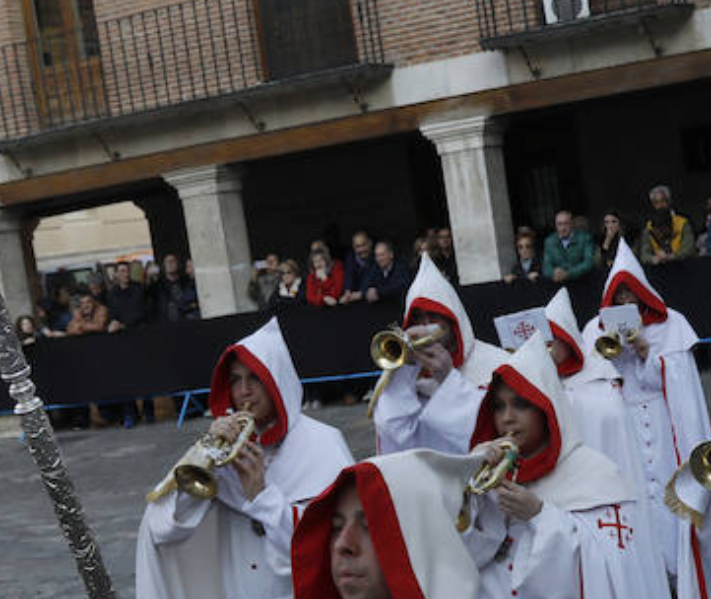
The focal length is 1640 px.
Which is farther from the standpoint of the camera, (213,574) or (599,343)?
(599,343)

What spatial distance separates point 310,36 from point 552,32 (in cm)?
407

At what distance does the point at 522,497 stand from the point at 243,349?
4.88 feet

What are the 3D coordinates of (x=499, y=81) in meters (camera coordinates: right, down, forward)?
(1.81, -2.71, 20.60)

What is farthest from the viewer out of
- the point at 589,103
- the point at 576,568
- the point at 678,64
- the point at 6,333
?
the point at 589,103

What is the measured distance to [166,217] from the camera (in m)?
29.8

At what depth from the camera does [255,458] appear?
5.98 m

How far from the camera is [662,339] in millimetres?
10029

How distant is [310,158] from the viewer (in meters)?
26.7

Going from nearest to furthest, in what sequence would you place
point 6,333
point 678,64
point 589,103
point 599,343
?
point 6,333 < point 599,343 < point 678,64 < point 589,103

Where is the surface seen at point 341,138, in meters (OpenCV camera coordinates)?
(-0.16, -2.11, 21.98)

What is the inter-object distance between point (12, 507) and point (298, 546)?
13.7 meters

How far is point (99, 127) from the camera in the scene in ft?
76.6

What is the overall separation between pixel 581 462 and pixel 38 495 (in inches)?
479

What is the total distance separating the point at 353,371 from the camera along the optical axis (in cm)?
1991

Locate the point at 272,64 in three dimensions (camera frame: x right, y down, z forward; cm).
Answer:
(-109, -316, 2262)

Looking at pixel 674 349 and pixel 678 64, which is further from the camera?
pixel 678 64

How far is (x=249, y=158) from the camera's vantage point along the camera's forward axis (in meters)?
22.8

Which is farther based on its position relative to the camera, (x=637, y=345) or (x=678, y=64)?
(x=678, y=64)

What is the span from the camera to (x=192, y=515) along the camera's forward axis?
19.7 ft

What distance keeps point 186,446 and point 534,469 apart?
1323cm

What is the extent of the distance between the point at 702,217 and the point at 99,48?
8.95m

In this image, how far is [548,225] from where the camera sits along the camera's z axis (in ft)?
81.5
